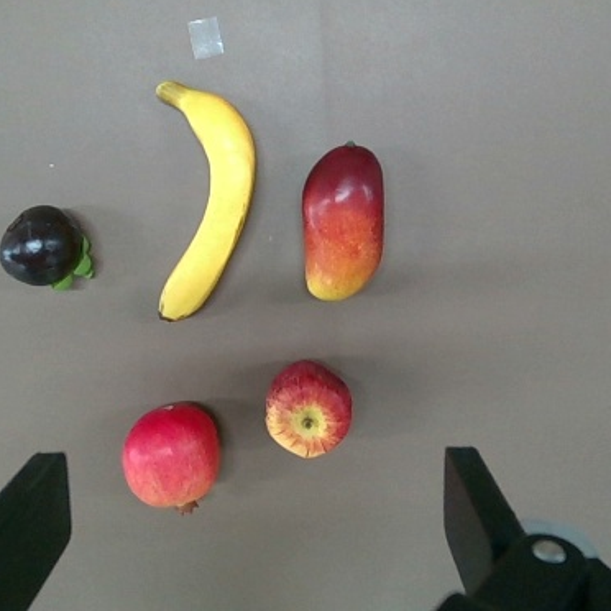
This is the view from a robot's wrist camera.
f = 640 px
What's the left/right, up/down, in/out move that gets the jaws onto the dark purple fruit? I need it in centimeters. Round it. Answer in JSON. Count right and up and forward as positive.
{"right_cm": -18, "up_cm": 2, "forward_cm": 32}
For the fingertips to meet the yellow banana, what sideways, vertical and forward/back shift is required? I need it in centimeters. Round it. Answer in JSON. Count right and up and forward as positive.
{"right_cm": -5, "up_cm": 11, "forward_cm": 33}
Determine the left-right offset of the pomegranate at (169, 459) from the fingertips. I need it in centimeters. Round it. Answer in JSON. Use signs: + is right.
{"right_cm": -9}
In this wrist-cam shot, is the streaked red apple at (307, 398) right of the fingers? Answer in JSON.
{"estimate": true}
